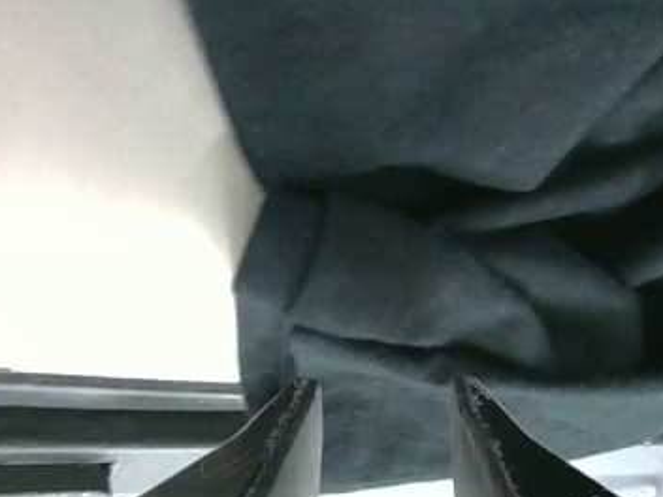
Q1. How much space is there between your fingertips and the dark cloth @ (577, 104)? [metres]
A1. The fingertips are 0.066 m from the dark cloth.

